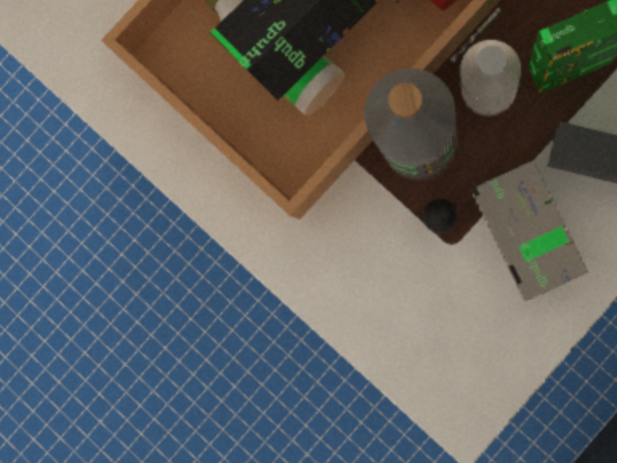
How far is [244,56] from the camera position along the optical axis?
1150mm

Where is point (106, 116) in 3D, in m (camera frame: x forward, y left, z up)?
(1.317, 0.244, 0.140)

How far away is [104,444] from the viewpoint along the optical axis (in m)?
2.014

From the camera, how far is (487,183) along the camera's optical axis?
3.963 feet

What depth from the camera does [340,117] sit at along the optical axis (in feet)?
4.172

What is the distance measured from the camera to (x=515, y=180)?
3.949 feet

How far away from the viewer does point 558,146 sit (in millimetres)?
1180

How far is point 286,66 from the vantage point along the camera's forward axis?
1163mm

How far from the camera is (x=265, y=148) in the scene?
1283 millimetres

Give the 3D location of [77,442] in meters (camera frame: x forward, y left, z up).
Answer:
(2.022, 0.417, -0.382)
